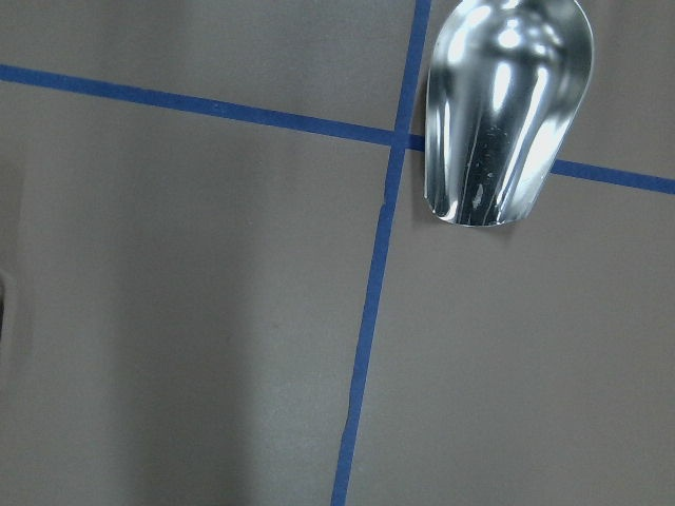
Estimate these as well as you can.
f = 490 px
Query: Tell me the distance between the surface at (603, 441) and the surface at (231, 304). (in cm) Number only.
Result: 28.4
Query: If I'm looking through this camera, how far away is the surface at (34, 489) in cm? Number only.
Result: 33.4
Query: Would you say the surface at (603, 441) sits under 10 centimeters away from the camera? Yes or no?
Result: No
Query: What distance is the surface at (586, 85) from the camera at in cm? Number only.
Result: 30.6
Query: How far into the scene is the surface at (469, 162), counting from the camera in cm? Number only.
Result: 31.1
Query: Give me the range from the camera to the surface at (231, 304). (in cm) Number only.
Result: 33.0
